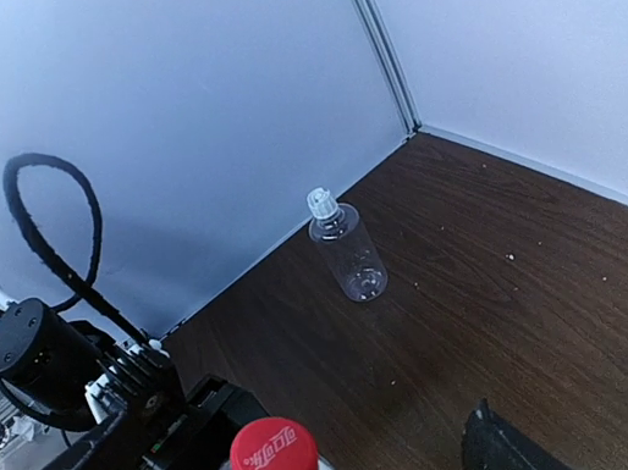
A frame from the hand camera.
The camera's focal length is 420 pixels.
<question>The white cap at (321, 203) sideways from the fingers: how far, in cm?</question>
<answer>Right 3.0 centimetres</answer>
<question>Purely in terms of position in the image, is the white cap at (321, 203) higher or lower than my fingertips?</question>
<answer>Higher</answer>
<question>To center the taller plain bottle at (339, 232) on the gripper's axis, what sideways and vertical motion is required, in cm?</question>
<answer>Right 5.2 centimetres, then down 13.3 centimetres</answer>
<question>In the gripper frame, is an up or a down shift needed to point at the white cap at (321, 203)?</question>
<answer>Down</answer>
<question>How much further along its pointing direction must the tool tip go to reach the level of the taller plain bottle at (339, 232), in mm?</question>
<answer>397 millimetres</answer>
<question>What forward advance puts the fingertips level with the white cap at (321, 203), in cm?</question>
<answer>39.8 centimetres</answer>
